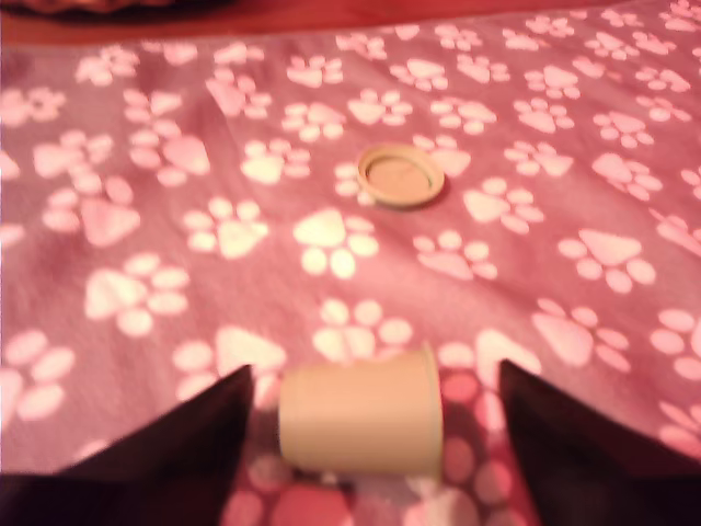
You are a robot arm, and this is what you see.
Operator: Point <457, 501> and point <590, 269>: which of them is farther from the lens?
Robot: point <590, 269>
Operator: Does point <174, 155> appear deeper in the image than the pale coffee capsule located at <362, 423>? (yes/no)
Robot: yes
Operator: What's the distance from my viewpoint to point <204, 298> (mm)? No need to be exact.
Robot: about 163 millimetres
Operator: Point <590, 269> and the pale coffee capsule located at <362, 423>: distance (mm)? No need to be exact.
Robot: about 121 millimetres
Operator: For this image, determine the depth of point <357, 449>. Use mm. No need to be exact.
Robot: about 113 millimetres
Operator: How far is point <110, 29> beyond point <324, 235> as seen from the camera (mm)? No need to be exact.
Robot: about 111 millimetres
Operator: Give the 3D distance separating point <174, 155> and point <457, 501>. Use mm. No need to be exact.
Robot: about 172 millimetres
